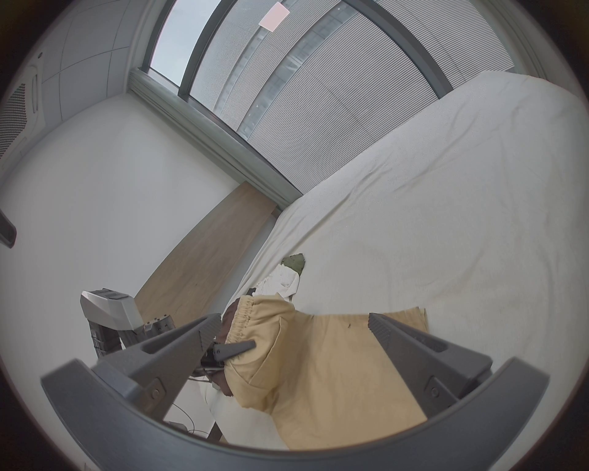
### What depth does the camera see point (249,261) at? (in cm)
115.7 centimetres.

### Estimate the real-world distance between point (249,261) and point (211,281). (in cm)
31.7 centimetres.

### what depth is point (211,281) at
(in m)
0.930 metres.

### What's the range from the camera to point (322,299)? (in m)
0.377 metres.

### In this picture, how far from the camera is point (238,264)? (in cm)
109.6 centimetres.

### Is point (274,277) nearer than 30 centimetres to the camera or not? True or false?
False.

